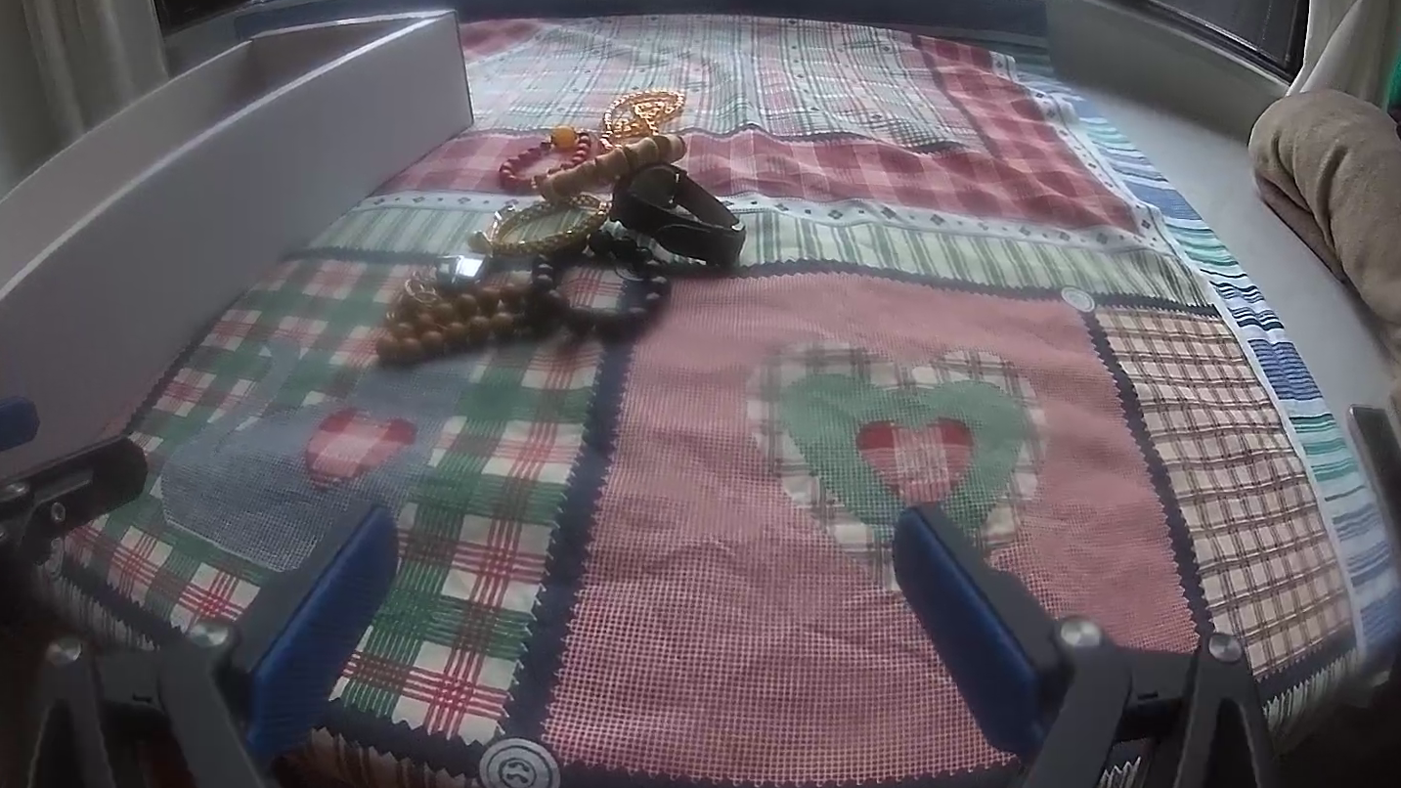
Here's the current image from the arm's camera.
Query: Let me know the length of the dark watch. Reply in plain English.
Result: Estimated 0.070 m.
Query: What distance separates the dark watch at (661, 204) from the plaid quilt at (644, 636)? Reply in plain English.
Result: I'd say 0.217 m.
